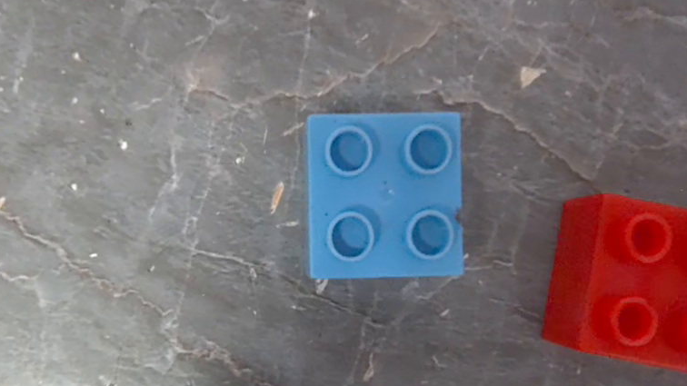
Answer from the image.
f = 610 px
Measured across, the light-blue lego brick @ <382, 163> comes to 0.032 meters.
